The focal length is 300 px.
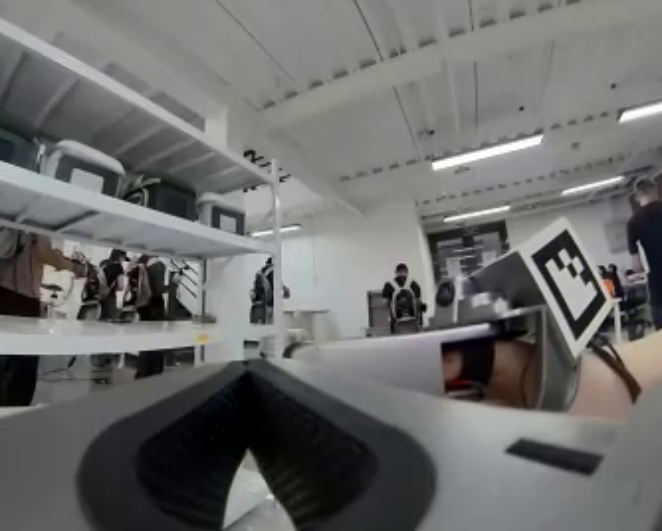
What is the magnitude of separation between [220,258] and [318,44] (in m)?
1.63

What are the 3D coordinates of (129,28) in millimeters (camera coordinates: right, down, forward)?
(-1100, -1414, 1148)

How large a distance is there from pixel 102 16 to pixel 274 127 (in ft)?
5.40

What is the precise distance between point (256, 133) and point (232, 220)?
1.41 m

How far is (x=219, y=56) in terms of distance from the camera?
5.580ft

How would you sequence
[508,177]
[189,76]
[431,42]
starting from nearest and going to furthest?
[189,76], [431,42], [508,177]

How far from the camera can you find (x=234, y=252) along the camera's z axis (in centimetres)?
149.7

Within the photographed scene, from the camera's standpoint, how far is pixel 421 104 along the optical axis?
103.86 inches

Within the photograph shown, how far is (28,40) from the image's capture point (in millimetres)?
391

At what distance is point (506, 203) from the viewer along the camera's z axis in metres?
4.78

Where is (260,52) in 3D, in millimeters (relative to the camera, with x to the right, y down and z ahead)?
(-412, -1503, 1755)

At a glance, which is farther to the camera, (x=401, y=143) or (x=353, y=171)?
(x=353, y=171)

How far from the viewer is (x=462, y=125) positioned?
3.09 meters

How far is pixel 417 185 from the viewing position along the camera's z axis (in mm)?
4484

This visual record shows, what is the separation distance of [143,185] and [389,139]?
113.60 inches

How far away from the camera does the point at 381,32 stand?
1.76 metres

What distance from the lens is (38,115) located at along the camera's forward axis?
2.275 feet

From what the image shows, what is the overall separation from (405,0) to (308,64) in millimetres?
818

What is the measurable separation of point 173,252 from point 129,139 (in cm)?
66.5

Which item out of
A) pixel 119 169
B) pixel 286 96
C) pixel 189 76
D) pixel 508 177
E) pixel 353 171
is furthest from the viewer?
pixel 508 177

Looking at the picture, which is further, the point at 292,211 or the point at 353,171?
the point at 292,211

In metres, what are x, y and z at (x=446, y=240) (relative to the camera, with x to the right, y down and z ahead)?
(1.950, -0.380, 5.182)

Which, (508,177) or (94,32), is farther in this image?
(508,177)
